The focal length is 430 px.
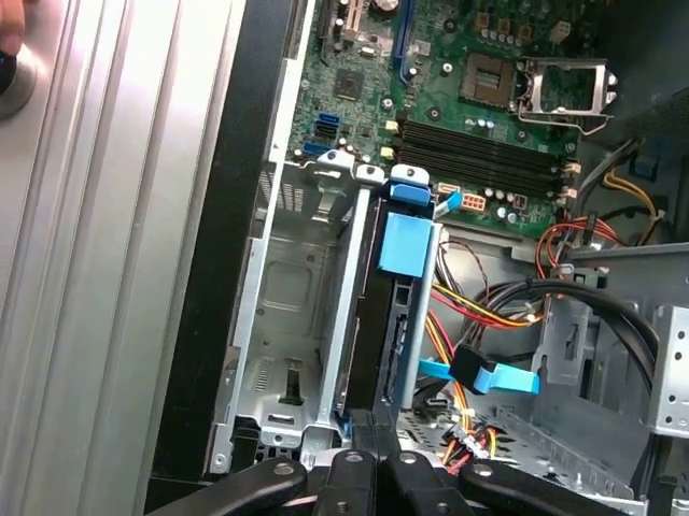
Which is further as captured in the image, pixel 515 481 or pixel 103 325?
pixel 103 325

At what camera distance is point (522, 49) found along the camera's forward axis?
346mm

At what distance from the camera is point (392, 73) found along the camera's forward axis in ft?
1.097

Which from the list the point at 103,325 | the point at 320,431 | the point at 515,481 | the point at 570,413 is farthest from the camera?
the point at 103,325

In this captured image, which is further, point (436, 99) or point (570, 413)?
point (436, 99)

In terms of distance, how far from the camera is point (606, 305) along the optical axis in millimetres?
264

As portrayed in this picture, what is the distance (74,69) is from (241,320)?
0.287 m

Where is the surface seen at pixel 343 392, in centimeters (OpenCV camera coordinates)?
(0.0, 5.8, 18.9)

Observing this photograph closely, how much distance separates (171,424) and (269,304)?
17.5 cm

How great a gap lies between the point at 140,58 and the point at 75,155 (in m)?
0.091

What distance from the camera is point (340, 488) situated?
0.305ft

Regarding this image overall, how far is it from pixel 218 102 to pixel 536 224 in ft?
0.903

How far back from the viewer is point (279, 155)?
173mm

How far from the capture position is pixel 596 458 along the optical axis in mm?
270

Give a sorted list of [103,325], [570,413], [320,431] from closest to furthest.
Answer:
[320,431] < [570,413] < [103,325]

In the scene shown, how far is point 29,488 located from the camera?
31.5 cm

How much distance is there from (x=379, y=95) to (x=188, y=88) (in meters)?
0.151

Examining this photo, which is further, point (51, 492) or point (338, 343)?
point (51, 492)

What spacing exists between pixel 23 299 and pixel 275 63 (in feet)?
0.927

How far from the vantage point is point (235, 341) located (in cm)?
17.0

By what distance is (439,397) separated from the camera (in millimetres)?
281

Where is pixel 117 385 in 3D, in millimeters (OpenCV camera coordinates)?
(-174, 94, 324)

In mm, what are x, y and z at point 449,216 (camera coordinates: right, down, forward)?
(84, -38, 340)
